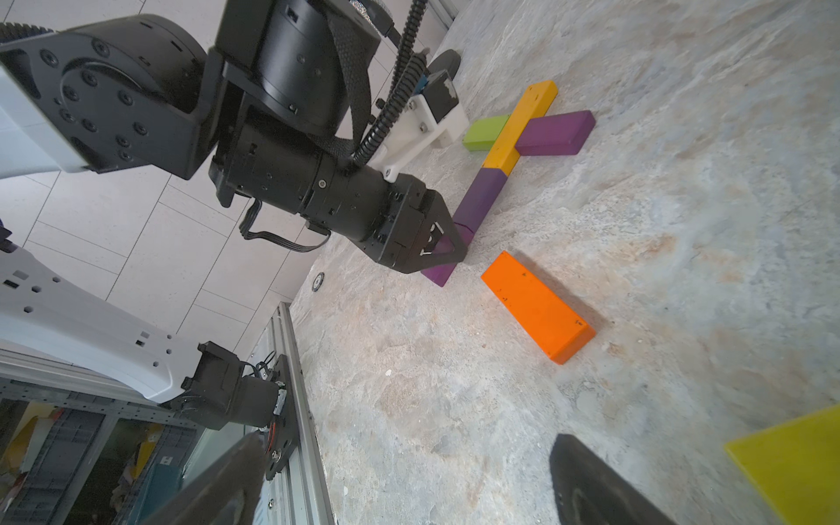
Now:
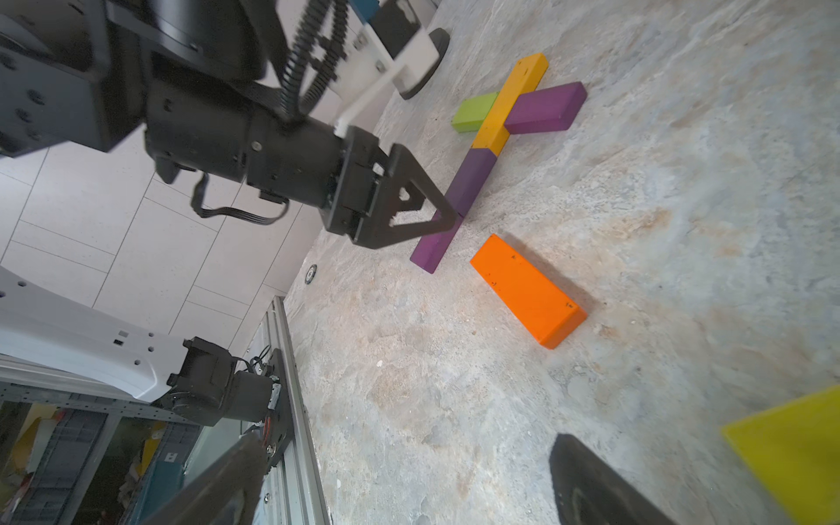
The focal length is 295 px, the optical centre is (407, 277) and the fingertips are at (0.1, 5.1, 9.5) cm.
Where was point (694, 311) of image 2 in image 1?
[698, 332]
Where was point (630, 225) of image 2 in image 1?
[637, 248]
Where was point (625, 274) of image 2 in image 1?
[632, 294]
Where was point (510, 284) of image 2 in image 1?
[520, 300]
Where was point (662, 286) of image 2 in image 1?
[668, 308]
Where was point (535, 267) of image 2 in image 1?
[545, 285]
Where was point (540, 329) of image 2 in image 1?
[550, 345]
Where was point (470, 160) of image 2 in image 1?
[481, 178]
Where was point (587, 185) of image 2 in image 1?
[595, 208]
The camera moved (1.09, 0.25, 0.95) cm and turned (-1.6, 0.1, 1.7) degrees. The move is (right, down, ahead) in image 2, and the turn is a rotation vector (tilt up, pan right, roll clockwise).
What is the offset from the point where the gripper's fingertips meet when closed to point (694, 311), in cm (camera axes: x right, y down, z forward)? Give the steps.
Match in image 1: (698, 332)
Lens distortion: small
Without the rotation = (698, 332) rotated by (1.6, -0.1, -1.7) degrees = (697, 315)
Parallax in y = 315 - 311 = 4 px, too small to triangulate
Depth ~ 13.6 cm
Right of the camera ~ 13.4 cm
Down from the camera ~ 1.4 cm
From the fingertips = (right, down, depth) - fingertips = (13.4, 1.4, 13.6) - (0.1, 5.1, 9.5) = (13.3, -3.7, 4.1) cm
If I closed now, would that point be between the fingertips? no
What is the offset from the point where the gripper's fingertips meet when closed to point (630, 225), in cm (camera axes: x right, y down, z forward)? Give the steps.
Match in image 1: (637, 248)
Lens distortion: small
Without the rotation = (637, 248) rotated by (1.6, -0.1, -1.7) degrees = (636, 233)
Parallax in y = 233 - 225 = 8 px, too small to triangulate
Depth ~ 17.2 cm
Right of the camera ~ 13.1 cm
Down from the camera ~ -2.9 cm
From the fingertips = (right, down, depth) - fingertips = (13.1, -2.9, 17.2) - (0.1, 5.1, 9.5) = (13.0, -8.0, 7.7) cm
If I closed now, would that point be between the fingertips? no
